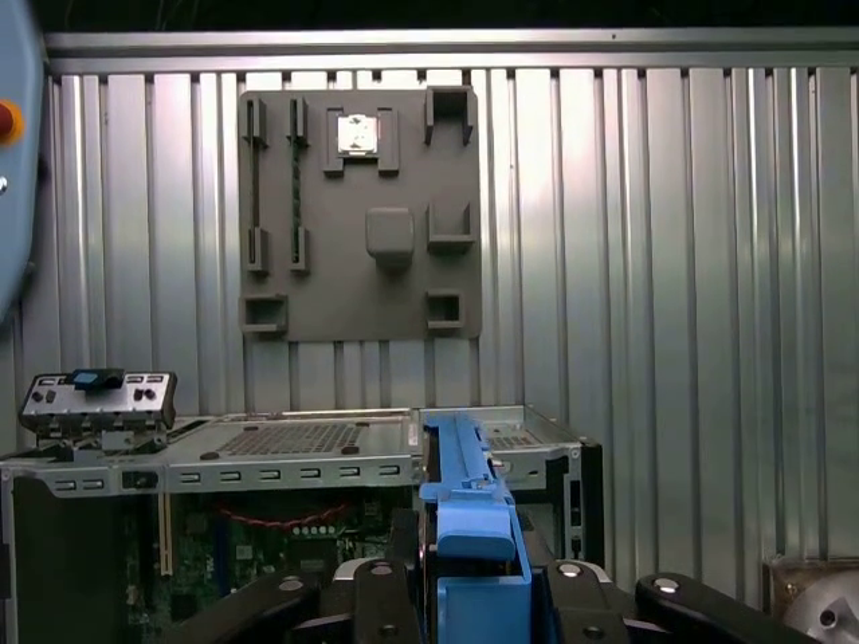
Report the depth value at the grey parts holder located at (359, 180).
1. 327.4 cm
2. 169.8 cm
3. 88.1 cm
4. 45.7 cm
4. 45.7 cm
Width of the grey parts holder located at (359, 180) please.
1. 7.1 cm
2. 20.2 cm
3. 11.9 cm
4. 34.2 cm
2. 20.2 cm
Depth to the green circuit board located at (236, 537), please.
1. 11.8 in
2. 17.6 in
2. 17.6 in
